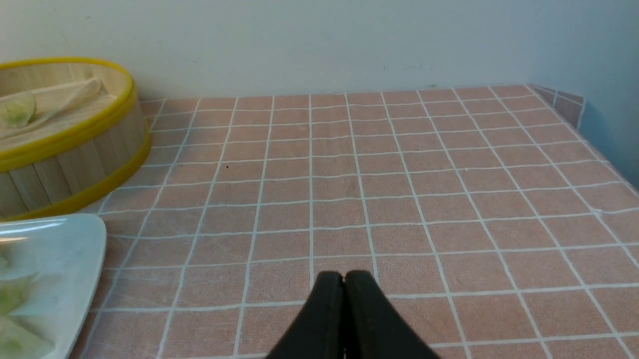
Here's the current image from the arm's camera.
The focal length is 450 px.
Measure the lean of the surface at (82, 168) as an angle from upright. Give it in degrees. 2 deg
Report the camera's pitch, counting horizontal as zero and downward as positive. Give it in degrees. 34 deg
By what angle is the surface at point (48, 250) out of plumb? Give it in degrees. 73 deg
